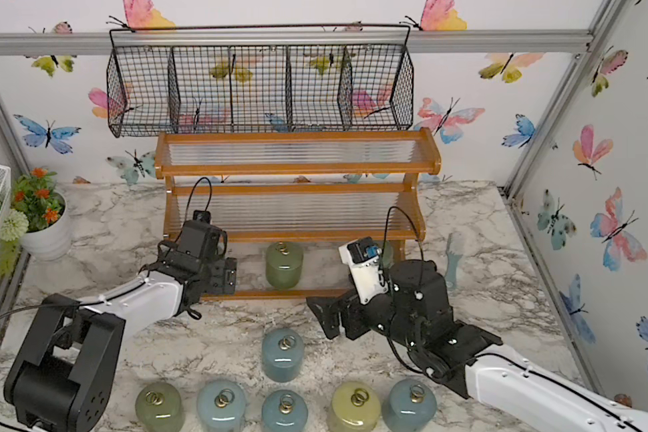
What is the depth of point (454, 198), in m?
1.226
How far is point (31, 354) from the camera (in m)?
0.523
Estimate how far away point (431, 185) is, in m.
1.253
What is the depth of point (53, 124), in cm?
112.4
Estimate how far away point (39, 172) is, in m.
1.003
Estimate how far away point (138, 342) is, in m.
0.981
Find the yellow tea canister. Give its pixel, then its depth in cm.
(355, 405), 80.6 cm
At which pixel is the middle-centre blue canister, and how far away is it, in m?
(410, 404), 0.822 m
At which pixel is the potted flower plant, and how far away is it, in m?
(38, 218), 1.031 m
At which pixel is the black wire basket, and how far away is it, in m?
(174, 89), 1.008 m
